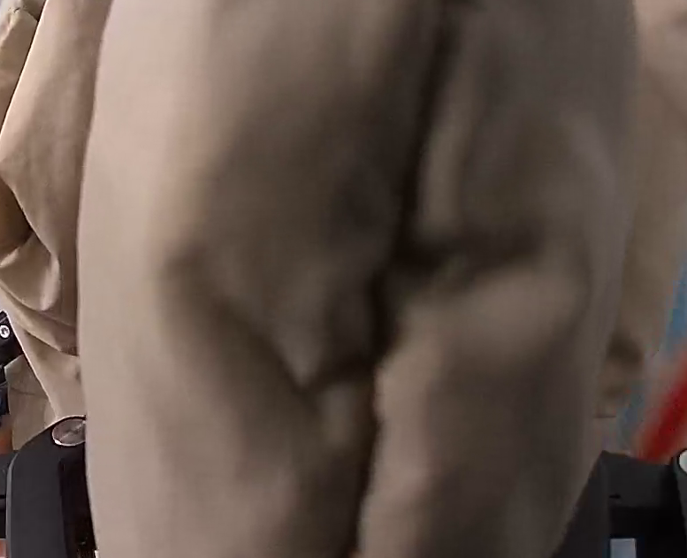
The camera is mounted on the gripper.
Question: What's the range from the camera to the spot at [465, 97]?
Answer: 4.8 centimeters

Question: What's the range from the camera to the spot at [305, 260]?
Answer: 4.9 centimeters

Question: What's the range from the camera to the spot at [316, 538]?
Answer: 5.5 centimeters

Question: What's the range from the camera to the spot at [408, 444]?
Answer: 5.3 centimeters

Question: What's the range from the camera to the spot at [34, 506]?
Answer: 6.8 centimeters

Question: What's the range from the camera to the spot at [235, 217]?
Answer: 4.7 centimeters

